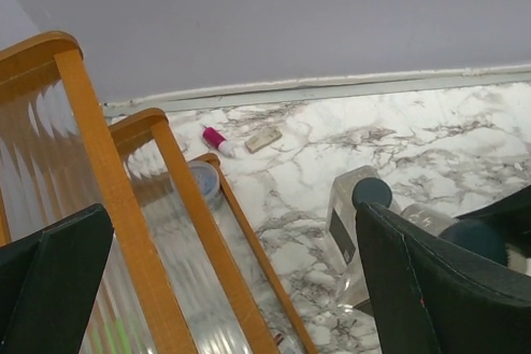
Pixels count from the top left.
Along the approach direction, how far must the gripper still advance to reach the dark label?
Roughly 156 millimeters.
Say whether the arm needs to shift left or right to align with the dark label.
Right.
